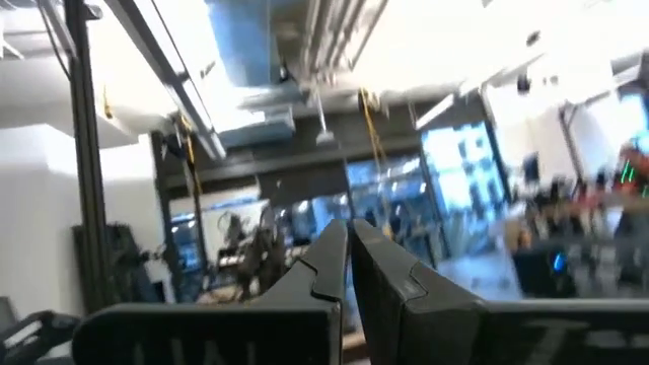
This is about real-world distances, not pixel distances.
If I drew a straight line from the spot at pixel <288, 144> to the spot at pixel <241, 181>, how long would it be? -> 3.0 ft
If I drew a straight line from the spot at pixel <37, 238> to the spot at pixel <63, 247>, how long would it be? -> 0.7 ft
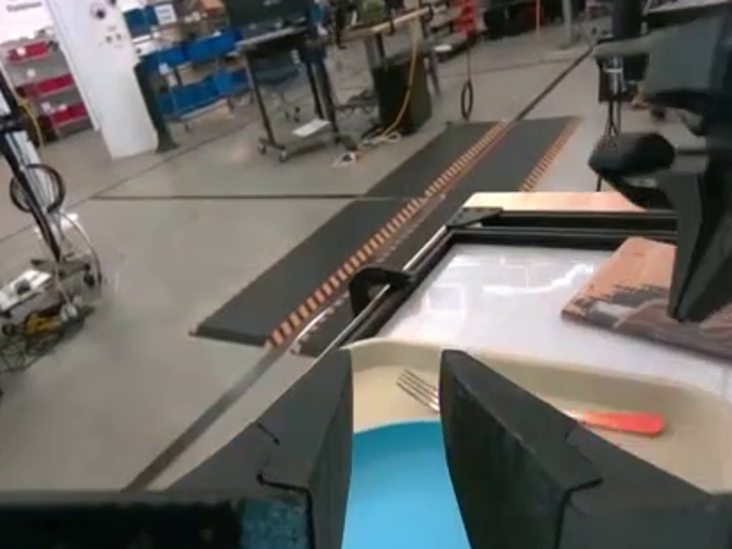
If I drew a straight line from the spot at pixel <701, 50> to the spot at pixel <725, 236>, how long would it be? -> 0.3 ft
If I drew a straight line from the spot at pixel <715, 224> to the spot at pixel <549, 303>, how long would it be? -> 1.4 ft
